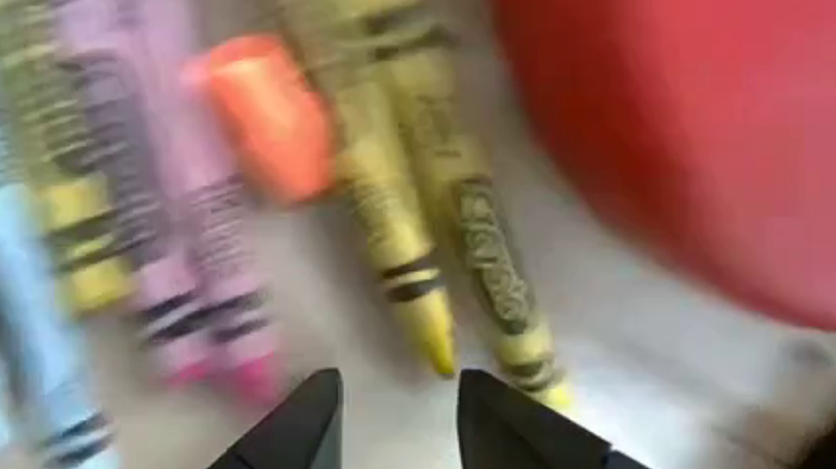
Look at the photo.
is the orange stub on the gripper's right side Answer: No.
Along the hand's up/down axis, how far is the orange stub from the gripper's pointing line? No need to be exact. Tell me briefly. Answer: Target offset 47 mm up.
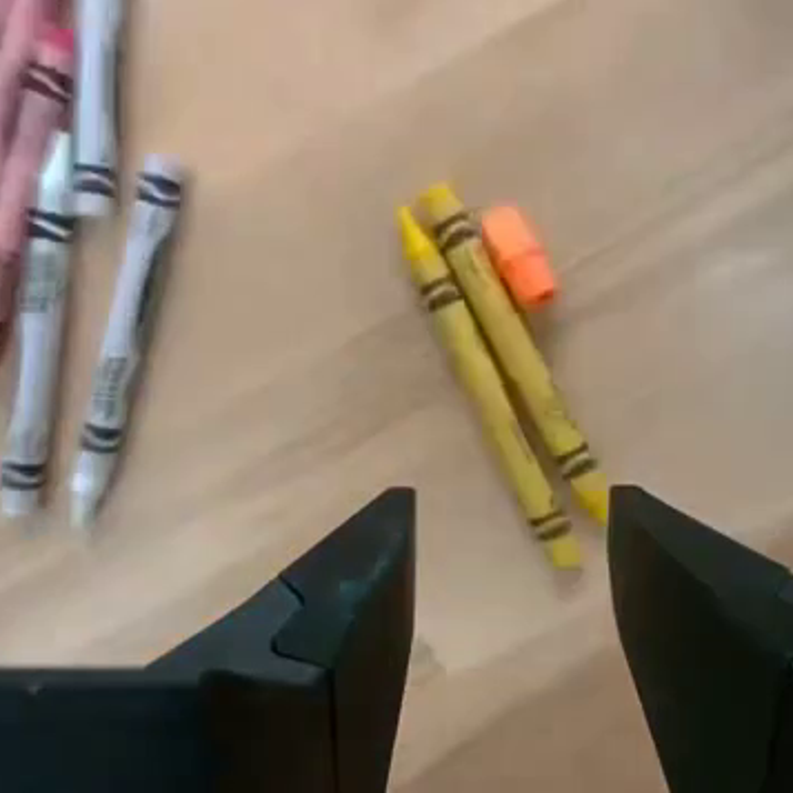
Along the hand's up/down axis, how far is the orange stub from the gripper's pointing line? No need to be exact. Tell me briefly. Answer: Target offset 29 mm up.
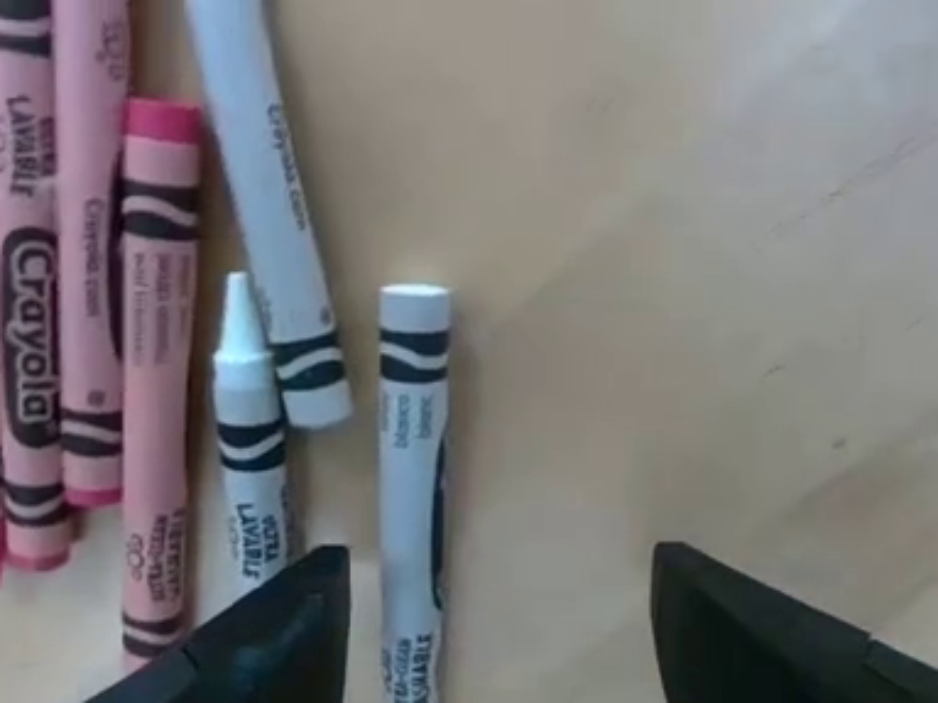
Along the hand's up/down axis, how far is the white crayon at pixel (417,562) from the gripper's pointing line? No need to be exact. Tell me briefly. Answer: Target offset 3 mm up.
